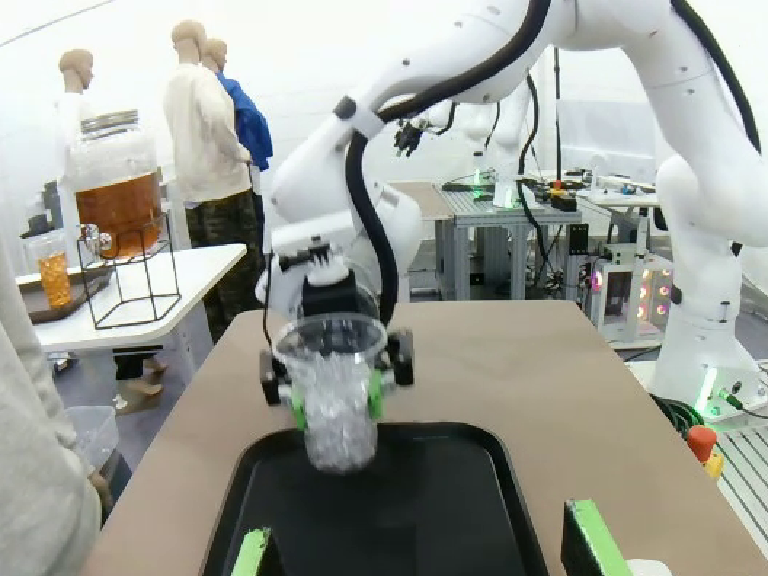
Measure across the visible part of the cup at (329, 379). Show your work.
True size ~ 13.0 cm
Edge pixels: (329, 314), (329, 472)
Apparent size = 472 - 314 = 158 px
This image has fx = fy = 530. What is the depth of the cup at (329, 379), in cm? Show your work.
Depth = focal length * true size / apparent size = 530 * 13.0 / 158 = 43.6 cm
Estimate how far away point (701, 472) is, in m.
0.47
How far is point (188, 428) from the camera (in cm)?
57.7
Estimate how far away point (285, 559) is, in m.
0.40
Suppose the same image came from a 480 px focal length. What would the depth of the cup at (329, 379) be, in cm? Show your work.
Depth = focal length * true size / apparent size = 480 * 13.0 / 158 = 39.5 cm
